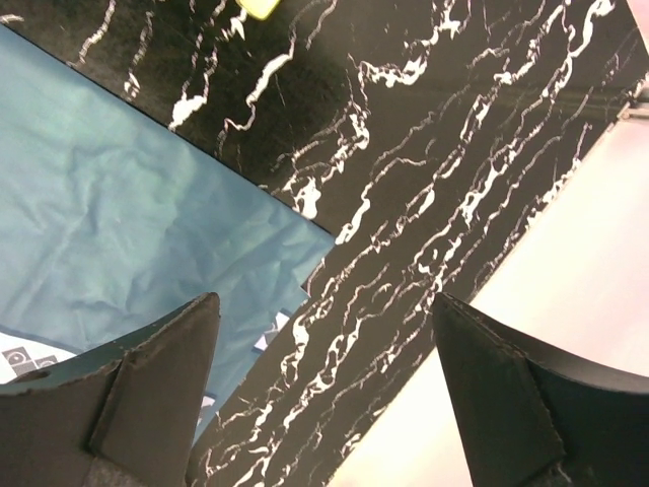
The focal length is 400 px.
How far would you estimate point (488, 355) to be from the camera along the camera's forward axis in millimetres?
97

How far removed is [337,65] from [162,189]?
172mm

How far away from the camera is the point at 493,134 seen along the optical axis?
405mm

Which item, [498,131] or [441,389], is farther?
[441,389]

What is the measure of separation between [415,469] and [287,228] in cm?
36.8

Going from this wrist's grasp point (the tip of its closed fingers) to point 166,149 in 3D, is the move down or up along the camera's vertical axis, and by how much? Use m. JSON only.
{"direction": "up", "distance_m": 0.094}

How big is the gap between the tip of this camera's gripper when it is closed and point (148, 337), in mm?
66

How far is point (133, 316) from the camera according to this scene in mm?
340

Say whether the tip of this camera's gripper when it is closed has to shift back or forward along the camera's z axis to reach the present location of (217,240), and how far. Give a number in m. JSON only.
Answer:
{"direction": "forward", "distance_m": 0.192}

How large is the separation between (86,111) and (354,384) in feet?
1.249

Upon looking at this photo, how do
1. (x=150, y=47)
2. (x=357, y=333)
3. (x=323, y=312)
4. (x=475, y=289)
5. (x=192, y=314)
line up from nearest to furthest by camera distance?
1. (x=192, y=314)
2. (x=150, y=47)
3. (x=323, y=312)
4. (x=357, y=333)
5. (x=475, y=289)

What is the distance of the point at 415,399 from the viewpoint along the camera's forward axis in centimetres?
52.8

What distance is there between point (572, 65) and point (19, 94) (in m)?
0.487

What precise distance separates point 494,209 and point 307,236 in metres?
0.222

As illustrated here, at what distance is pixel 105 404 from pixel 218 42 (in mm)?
280

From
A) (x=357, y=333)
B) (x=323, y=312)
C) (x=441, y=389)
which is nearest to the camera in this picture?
(x=323, y=312)

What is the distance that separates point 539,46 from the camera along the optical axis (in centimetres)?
38.5

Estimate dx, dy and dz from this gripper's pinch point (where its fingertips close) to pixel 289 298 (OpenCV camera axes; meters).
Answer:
(-0.036, 0.030, 0.240)

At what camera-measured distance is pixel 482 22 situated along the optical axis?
35.4cm

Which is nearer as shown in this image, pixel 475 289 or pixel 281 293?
pixel 281 293

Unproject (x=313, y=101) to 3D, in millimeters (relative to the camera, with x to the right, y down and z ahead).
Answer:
(-12, -120, 327)

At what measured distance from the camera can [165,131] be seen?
295 millimetres

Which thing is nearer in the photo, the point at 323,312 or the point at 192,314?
the point at 192,314

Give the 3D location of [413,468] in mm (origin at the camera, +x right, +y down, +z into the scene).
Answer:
(110, 285, 509)

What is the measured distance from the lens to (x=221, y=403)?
0.411 m

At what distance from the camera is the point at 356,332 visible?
0.442m

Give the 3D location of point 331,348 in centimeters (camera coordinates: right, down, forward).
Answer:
(0.3, 11.1, 43.8)
